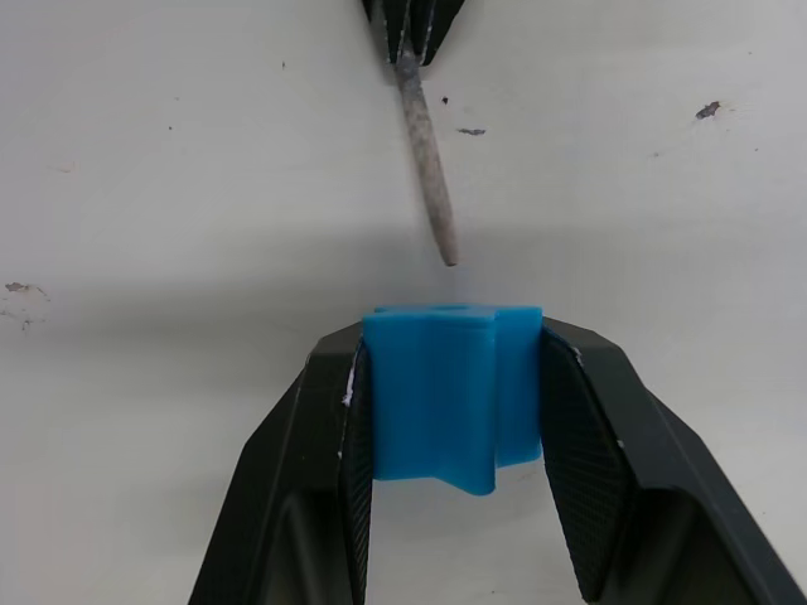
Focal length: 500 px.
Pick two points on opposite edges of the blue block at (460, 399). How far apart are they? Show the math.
True size ≈ 2.9 cm
Opposite edges: (373, 398), (537, 401)
Size in the image = √((537 − 373)² + (401 − 398)²) = 164 px
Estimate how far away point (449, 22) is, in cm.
10.4
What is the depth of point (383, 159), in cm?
10.9
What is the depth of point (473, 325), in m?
0.078
